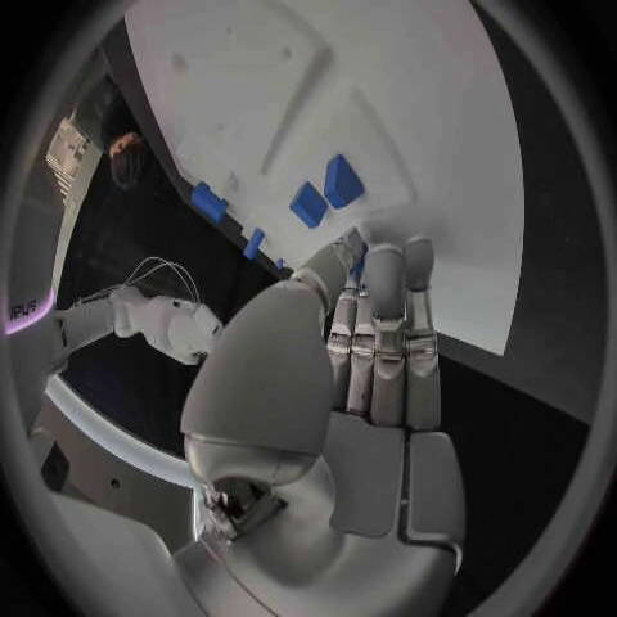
Quick one: depth of pixel x=428, y=216, in centimetres? Answer: Pixel x=428, y=216 sits about 7.9 cm away.
Depth order question: does pixel x=408, y=140 come after pixel x=162, y=320 going away from the camera? True or false? Answer: false
What distance separates pixel x=409, y=181 from pixel x=435, y=169, in centimetres? Answer: I get 1.5 cm.
Distance from camera: which is greater, pixel x=409, y=181 or pixel x=162, y=224? Answer: Pixel x=162, y=224 is more distant.
Say how far pixel x=169, y=334 is from pixel x=162, y=224. [centimetres] Answer: Looks like 95.4 cm.
